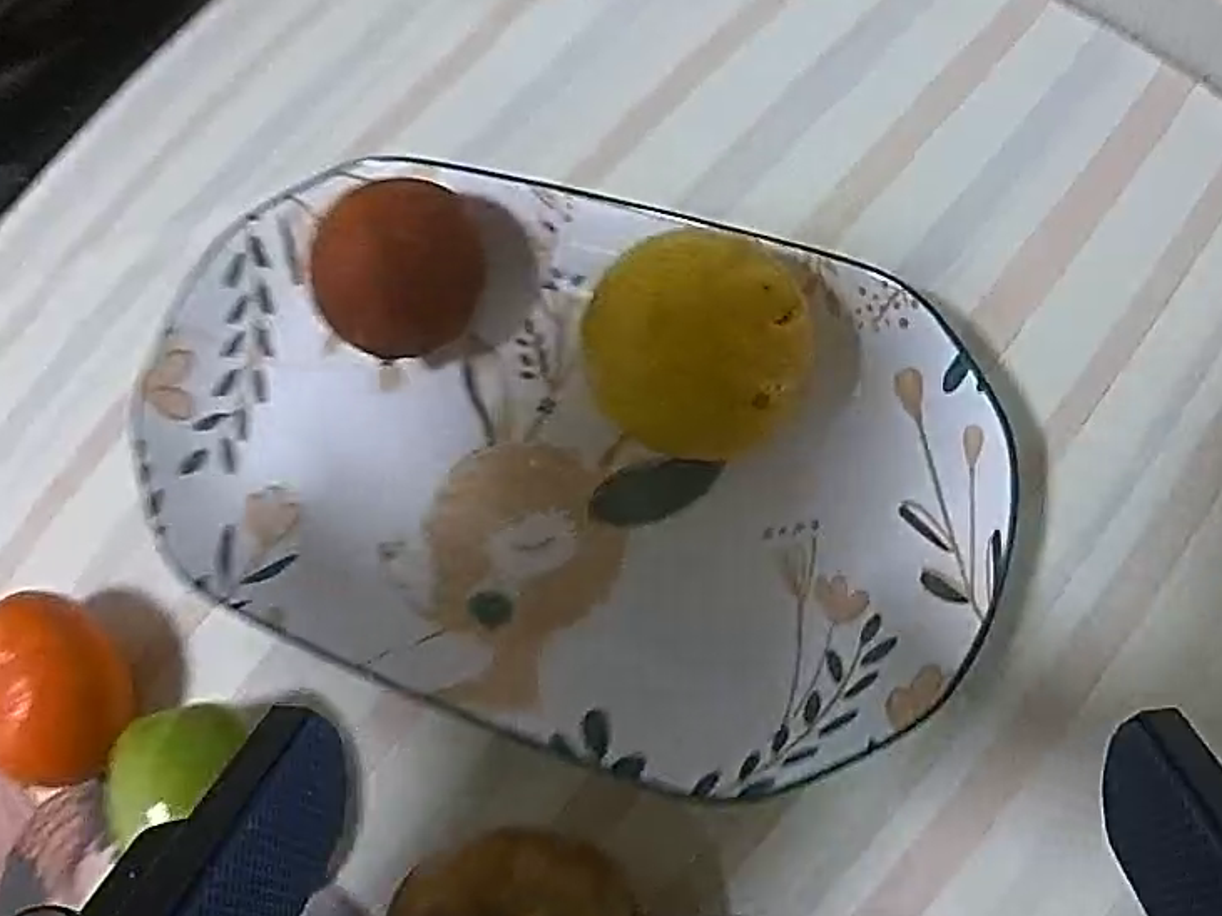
### From the camera's viewpoint, should the yellow fruit at (694, 346) be moved left or right to close the sideways gap to the green fruit at (176, 763)?
A) right B) left
B)

### Picture a shutter sliding up over the image from the bottom. Which gets covered first: the yellow fruit at (694, 346) or the green fruit at (176, 763)?
A) the yellow fruit B) the green fruit
B)

### Shove the yellow fruit at (694, 346) away from the brown-orange fruit at (400, 269): does it go right or left in this picture?
A) left B) right
B)

### Printing this photo line by line beginning at the top, would the green fruit at (176, 763) start printing later than the brown-orange fruit at (400, 269)?
A) yes B) no
A)

### Suppose this photo were printed on window glass so it reads correctly from indoors. Seen from outdoors, is the green fruit at (176, 763) to the right or left of the brown-orange fruit at (400, 269)?
A) right B) left
A)

